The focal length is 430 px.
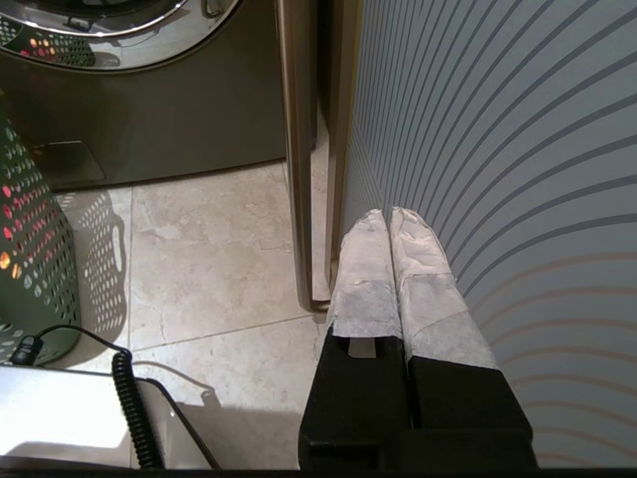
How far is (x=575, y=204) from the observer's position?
0.18m

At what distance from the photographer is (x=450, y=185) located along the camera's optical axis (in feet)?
0.89

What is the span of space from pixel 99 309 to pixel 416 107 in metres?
0.73

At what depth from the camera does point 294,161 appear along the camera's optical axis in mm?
441

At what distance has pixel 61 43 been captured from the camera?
0.68 metres

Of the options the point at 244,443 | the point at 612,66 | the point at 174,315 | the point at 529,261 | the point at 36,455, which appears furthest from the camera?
the point at 174,315

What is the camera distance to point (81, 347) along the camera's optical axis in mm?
768

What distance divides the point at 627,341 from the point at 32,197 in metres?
0.79

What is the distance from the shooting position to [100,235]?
89.3cm

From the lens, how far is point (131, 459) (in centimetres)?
45.3

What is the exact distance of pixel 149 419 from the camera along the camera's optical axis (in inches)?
18.93

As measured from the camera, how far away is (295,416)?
69.8 centimetres

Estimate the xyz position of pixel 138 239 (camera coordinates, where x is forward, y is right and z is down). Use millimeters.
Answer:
(888, -358, 0)

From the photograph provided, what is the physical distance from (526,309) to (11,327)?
0.66 metres

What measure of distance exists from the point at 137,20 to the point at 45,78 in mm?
188

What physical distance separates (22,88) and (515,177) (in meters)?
0.81

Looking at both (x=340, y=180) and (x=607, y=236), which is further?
(x=340, y=180)

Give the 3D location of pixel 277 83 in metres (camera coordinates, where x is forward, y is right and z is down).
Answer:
(0.810, -0.076, -0.291)

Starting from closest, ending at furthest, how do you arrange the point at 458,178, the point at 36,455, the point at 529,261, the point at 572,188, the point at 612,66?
the point at 612,66 → the point at 572,188 → the point at 529,261 → the point at 458,178 → the point at 36,455

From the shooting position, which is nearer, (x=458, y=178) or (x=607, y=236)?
(x=607, y=236)

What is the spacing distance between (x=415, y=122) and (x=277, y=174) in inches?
27.88

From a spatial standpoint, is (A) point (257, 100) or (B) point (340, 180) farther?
(A) point (257, 100)

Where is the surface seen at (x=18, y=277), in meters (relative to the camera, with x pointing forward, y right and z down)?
(0.594, -0.393, 0.050)
